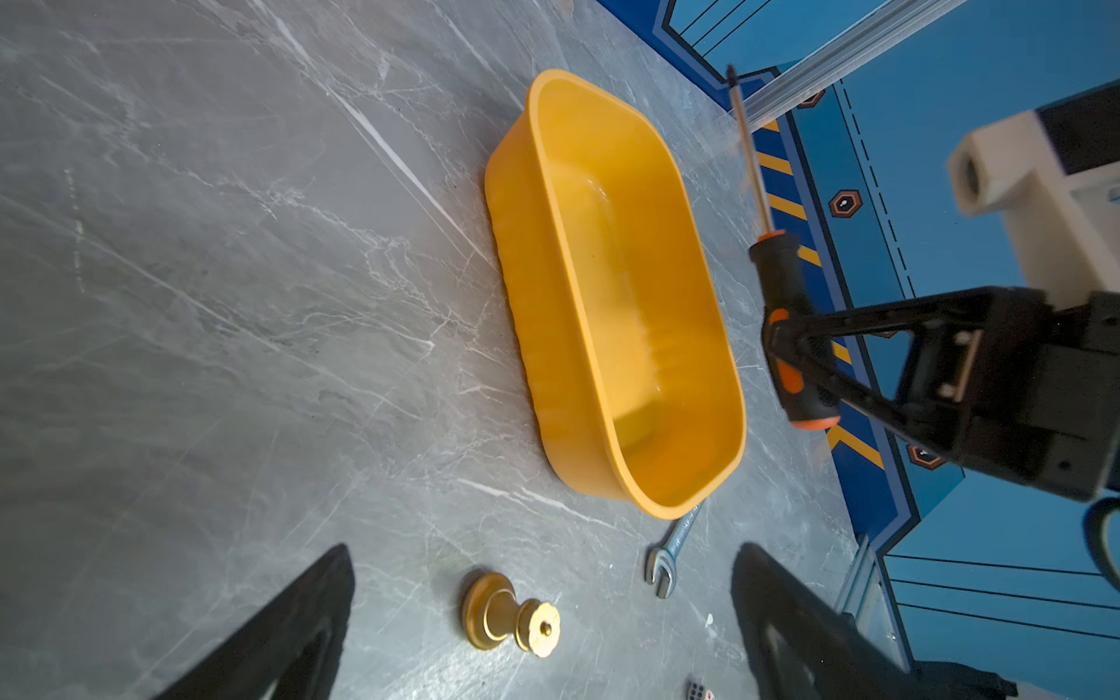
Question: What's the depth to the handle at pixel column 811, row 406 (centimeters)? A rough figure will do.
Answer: 20

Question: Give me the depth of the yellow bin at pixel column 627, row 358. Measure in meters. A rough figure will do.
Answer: 0.32

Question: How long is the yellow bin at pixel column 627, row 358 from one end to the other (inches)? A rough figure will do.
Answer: 9

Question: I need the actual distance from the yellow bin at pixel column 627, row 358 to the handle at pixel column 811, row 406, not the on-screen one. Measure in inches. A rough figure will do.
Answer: 5

